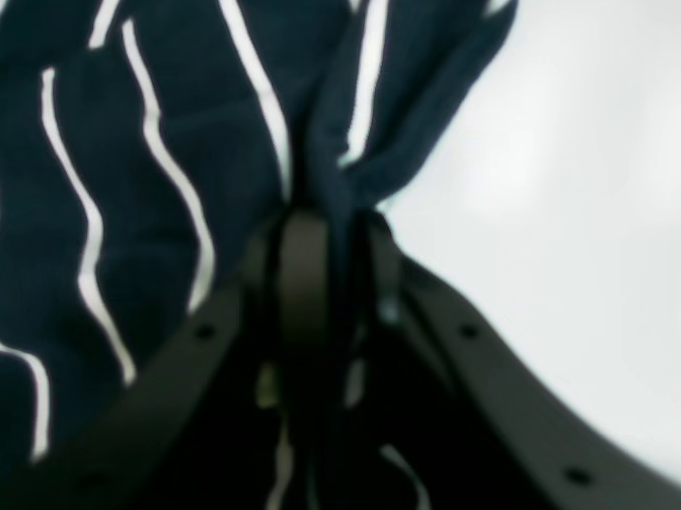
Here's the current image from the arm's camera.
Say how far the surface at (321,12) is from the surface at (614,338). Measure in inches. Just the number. 3.4
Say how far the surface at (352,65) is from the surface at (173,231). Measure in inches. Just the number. 2.0
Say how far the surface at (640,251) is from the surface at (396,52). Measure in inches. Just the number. 2.3
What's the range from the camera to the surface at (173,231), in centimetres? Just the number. 12.1
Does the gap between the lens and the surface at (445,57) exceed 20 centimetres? nope
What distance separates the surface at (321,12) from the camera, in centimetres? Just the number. 11.8
